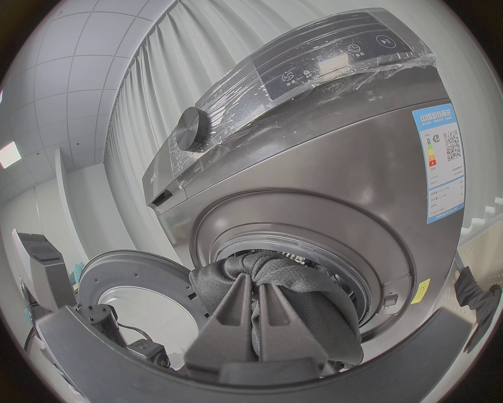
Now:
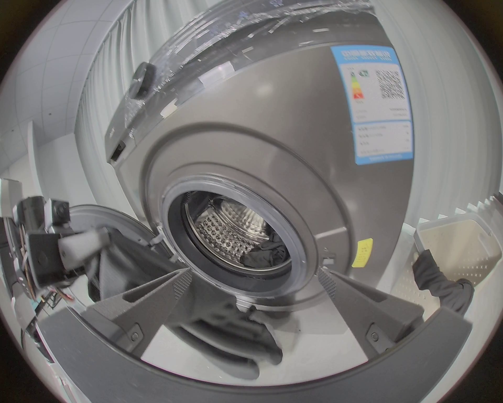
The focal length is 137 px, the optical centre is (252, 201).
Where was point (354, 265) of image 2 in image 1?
[412, 302]
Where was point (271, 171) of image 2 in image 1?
[350, 234]
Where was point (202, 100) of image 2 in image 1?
[278, 163]
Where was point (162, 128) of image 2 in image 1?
[224, 187]
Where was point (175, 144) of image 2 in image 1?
[238, 203]
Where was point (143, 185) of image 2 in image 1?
[193, 235]
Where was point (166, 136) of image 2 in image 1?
[228, 196]
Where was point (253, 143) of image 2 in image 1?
[335, 210]
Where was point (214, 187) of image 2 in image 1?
[287, 248]
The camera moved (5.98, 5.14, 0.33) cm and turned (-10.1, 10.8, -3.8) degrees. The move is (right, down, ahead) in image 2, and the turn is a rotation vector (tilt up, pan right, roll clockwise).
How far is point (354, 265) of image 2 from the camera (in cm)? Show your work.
Match in image 1: (412, 302)
Lens distortion: too large to triangulate
Depth by eye ≈ 15.8 cm
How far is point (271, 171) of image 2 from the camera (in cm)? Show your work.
Match in image 1: (350, 234)
Lens distortion: too large to triangulate
Depth by eye ≈ 14.9 cm
